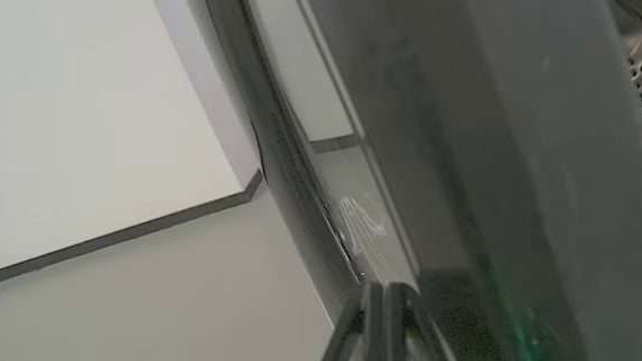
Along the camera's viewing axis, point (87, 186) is 1.61 m out.
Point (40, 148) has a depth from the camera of 1.58 m.
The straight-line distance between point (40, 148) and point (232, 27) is 1.38 m.
